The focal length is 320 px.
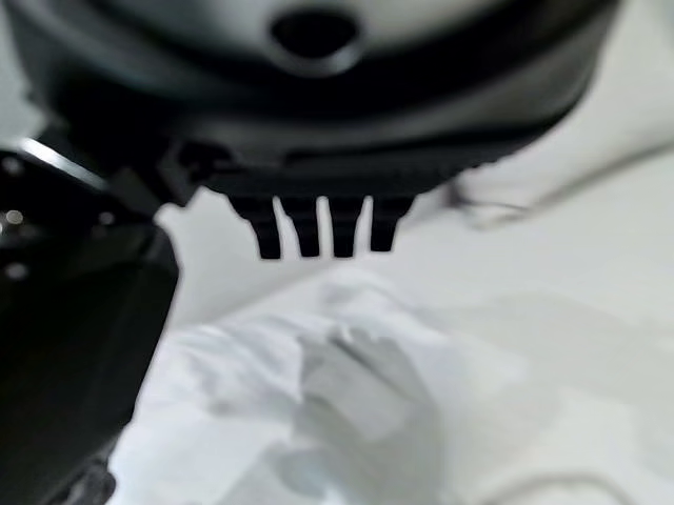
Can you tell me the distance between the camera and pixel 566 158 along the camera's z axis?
1.335 ft

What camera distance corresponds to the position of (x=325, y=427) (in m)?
0.265

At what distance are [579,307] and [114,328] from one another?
1.005ft

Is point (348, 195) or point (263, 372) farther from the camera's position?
point (263, 372)

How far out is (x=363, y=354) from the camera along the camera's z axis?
0.316 m

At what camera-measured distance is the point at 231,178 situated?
70mm

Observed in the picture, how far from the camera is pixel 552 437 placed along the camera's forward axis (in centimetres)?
19.6

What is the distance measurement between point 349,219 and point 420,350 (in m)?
0.221

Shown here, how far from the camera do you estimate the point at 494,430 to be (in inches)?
8.39

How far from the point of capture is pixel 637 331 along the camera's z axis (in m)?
0.219

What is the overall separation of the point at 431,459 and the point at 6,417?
9.09 inches

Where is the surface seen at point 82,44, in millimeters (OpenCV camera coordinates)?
(-36, -31, 45)

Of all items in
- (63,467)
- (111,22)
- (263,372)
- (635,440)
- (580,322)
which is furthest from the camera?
(263,372)

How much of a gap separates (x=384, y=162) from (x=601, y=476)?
221 mm

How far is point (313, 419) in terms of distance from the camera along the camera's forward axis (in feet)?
0.902

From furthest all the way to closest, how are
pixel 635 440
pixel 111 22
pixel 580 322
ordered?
1. pixel 580 322
2. pixel 635 440
3. pixel 111 22

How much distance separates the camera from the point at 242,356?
0.365 meters

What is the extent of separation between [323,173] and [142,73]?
34mm

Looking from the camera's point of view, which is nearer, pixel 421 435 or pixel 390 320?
pixel 421 435

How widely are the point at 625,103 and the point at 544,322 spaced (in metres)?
0.329

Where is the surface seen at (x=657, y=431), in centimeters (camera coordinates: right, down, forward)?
(18.0, 9.5, 17.4)

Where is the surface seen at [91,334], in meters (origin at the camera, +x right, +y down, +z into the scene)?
(-0.047, 0.013, 0.061)

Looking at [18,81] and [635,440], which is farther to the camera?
[18,81]
